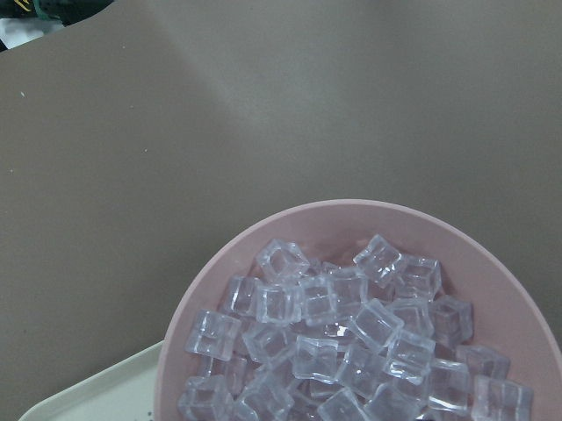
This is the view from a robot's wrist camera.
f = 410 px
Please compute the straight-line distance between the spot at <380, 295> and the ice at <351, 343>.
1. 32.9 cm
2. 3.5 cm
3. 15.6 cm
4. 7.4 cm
2

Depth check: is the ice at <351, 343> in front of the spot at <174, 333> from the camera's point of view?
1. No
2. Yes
1

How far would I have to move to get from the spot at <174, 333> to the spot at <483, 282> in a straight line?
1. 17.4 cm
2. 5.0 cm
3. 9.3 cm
1

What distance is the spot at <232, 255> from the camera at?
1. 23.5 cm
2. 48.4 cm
1

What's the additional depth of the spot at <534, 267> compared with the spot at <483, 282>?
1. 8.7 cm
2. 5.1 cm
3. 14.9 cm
1

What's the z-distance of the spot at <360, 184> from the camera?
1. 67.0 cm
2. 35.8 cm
2

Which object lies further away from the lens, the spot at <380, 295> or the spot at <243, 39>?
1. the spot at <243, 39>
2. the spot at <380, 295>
1

